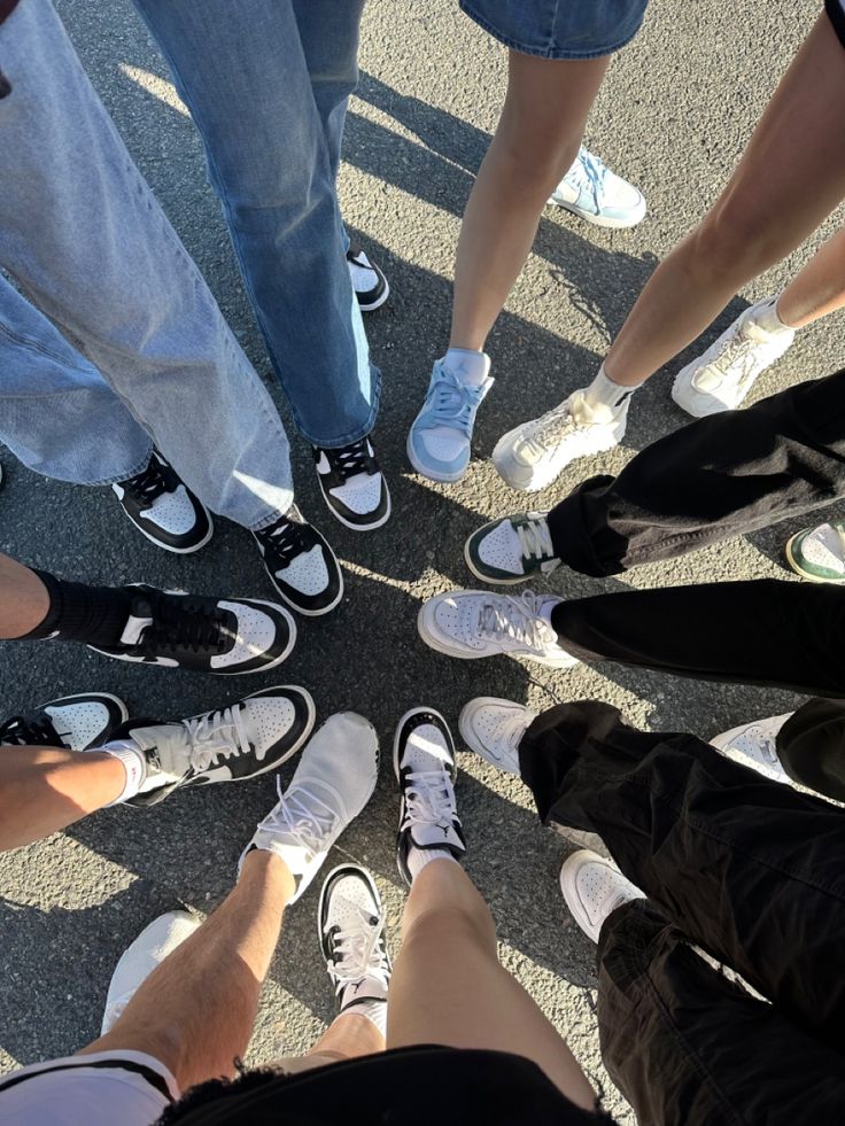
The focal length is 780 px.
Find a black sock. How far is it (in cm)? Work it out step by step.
Location: (83, 612)
Endpoints: (48, 610), (129, 615)
Apparent span = sqrt((129 - 48)^2 + (615 - 610)^2) = 81 px
Physical span ≈ 9.9 cm
Distance from the camera = focal length * physical span / apparent span = 780 * 9.9 / 81 = 95.3 cm
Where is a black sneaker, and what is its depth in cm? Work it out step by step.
Location: (203, 633)
Endpoints: (88, 646), (295, 637)
Apparent span = sqrt((295 - 88)^2 + (646 - 637)^2) = 207 px
Physical span ≈ 27.9 cm
Distance from the camera = focal length * physical span / apparent span = 780 * 27.9 / 207 = 105.1 cm
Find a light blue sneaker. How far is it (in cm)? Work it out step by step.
Location: (446, 426)
Endpoints: (432, 480), (456, 375)
Apparent span = sqrt((456 - 432)^2 + (480 - 375)^2) = 108 px
Physical span ≈ 15.8 cm
Distance from the camera = focal length * physical span / apparent span = 780 * 15.8 / 108 = 114.1 cm
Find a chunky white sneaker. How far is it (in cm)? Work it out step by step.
Location: (322, 797)
Endpoints: (292, 900), (363, 716)
Apparent span = sqrt((363 - 292)^2 + (900 - 716)^2) = 197 px
Physical span ≈ 26.7 cm
Distance from the camera = focal length * physical span / apparent span = 780 * 26.7 / 197 = 105.7 cm
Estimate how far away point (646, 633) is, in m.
0.879
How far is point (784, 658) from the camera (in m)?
0.806
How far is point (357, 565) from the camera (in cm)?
115.8
